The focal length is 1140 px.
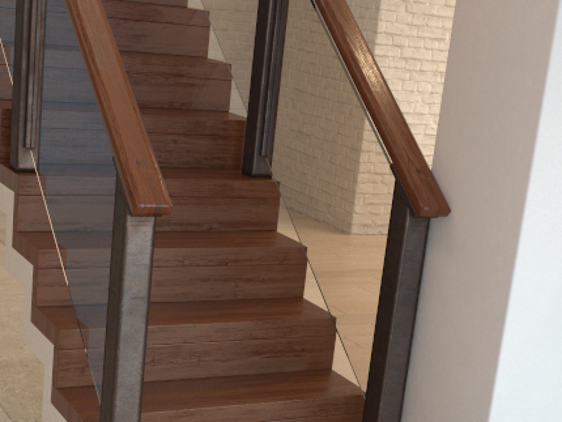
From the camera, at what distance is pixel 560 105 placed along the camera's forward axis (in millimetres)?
3085

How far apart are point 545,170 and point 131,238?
113cm

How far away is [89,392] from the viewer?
348cm

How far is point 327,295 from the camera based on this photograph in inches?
153

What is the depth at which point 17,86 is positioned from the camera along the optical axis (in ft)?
12.6

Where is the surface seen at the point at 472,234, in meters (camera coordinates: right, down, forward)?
(0.55, 0.07, 3.30)

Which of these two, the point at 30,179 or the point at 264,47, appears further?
the point at 264,47

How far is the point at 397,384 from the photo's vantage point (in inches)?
140

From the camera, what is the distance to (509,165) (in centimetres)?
317

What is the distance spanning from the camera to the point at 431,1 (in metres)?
7.98

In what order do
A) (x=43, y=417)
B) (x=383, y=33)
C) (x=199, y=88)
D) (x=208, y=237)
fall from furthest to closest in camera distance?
1. (x=383, y=33)
2. (x=199, y=88)
3. (x=208, y=237)
4. (x=43, y=417)

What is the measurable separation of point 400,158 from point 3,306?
2.73 meters

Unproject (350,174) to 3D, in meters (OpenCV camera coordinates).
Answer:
(0.23, -0.12, 3.77)

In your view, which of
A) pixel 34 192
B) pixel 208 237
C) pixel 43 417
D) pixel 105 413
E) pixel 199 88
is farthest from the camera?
pixel 199 88

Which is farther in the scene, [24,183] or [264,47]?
[264,47]

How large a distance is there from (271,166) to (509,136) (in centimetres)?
127

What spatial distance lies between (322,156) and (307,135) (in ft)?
0.41

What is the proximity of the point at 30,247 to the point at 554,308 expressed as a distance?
1668 millimetres

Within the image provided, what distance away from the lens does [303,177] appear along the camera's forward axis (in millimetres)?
4041

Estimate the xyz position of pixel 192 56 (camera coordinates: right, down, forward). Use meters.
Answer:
(-0.37, -0.63, 4.83)

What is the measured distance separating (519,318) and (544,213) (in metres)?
0.30

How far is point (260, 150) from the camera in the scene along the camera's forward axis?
429 cm

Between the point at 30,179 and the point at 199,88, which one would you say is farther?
the point at 199,88
